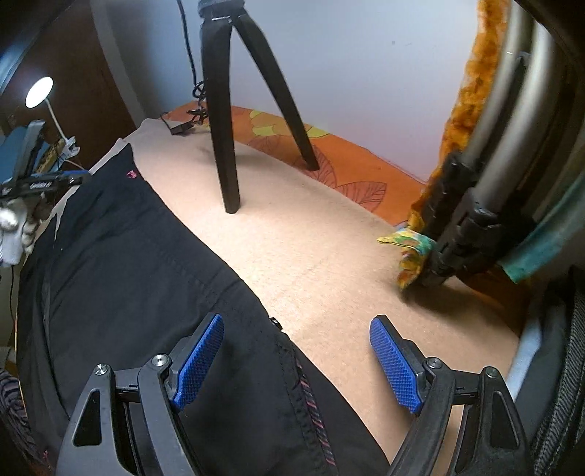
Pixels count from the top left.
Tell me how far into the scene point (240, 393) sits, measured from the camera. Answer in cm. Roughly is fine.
11

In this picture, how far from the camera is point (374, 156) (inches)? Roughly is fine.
8

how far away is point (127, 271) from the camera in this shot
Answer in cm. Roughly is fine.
16

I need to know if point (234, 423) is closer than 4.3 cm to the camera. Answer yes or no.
No.

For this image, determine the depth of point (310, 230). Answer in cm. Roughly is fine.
16

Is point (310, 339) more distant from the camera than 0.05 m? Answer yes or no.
Yes.

